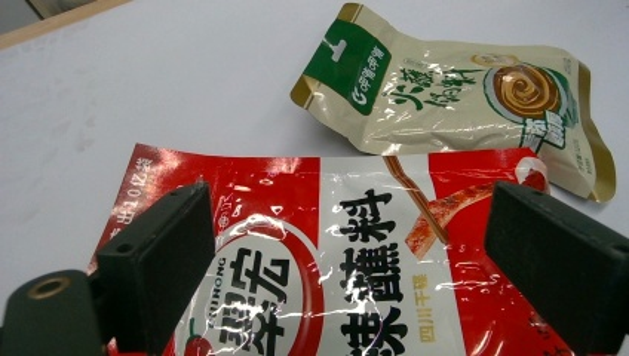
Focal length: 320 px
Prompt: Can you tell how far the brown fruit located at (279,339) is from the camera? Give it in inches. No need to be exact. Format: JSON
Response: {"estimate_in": null}

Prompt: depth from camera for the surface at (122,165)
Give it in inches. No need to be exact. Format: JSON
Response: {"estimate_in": 8}

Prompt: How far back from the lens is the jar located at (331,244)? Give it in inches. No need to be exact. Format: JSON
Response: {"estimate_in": null}

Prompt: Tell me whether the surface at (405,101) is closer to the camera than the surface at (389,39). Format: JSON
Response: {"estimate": true}

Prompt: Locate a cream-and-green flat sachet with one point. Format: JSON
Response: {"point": [460, 104]}

